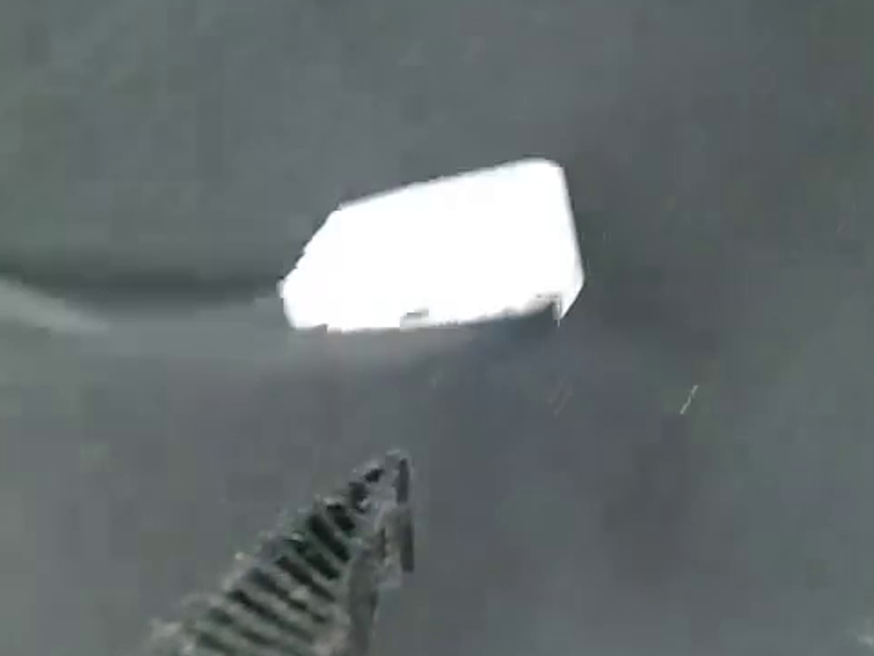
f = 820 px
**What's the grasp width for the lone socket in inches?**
1.3 inches wide.

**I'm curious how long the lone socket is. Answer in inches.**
Maybe 2.4 inches.

